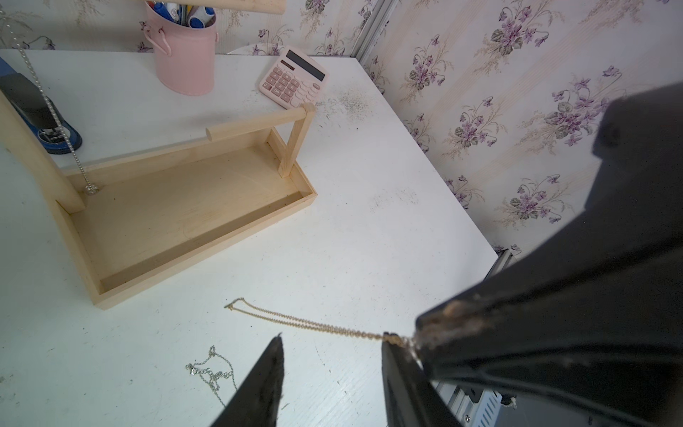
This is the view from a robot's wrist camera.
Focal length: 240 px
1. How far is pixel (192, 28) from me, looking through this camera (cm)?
34.6 centimeters
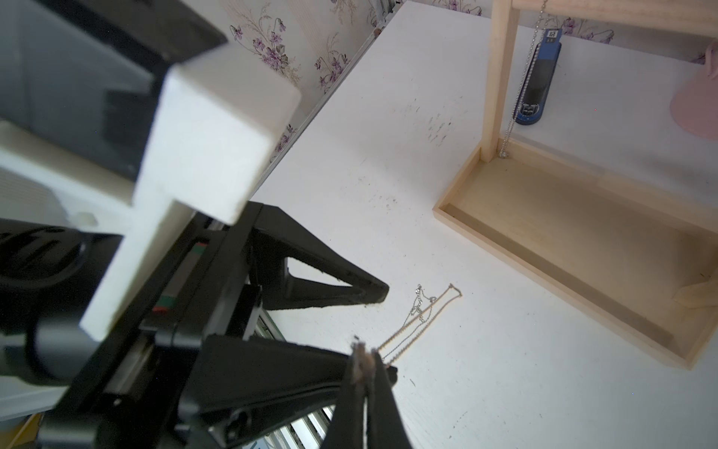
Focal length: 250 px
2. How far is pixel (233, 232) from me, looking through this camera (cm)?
11.2 centimeters
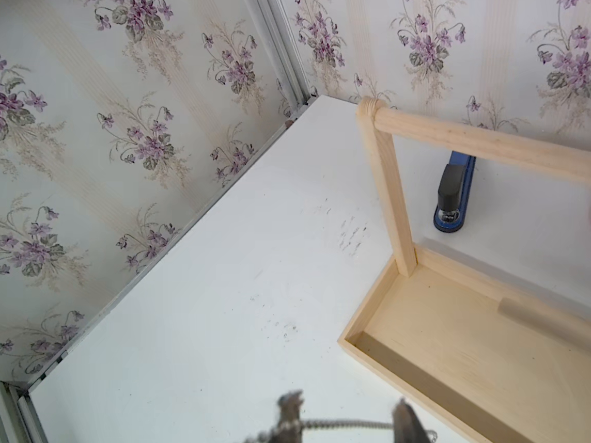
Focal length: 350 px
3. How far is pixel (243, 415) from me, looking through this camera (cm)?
42.7 centimeters
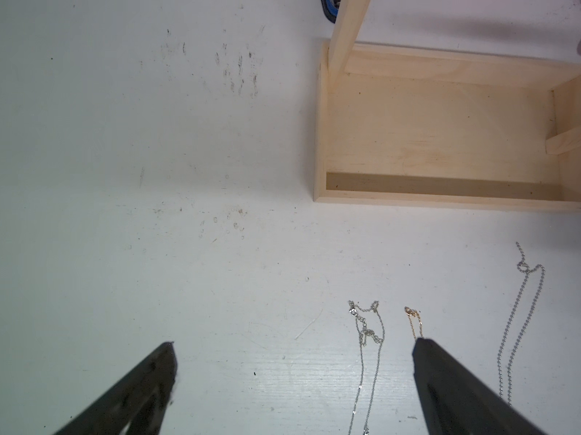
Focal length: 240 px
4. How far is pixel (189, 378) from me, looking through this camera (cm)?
24.5 centimeters
